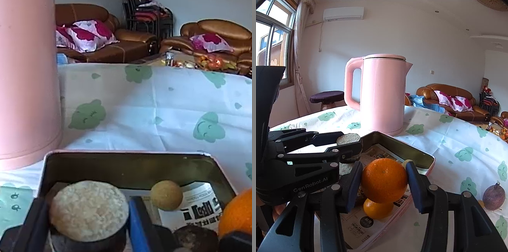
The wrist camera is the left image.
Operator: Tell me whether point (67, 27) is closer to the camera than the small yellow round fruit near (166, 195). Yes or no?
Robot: No.
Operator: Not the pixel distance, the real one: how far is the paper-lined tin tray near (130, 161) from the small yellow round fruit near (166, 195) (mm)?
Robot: 44 mm.
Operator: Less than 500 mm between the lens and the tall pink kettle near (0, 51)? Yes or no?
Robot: Yes.
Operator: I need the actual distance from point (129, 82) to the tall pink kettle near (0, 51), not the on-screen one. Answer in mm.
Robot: 223 mm.
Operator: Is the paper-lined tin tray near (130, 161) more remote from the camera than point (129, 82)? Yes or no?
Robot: No.
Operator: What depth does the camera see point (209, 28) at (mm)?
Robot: 3662 mm.
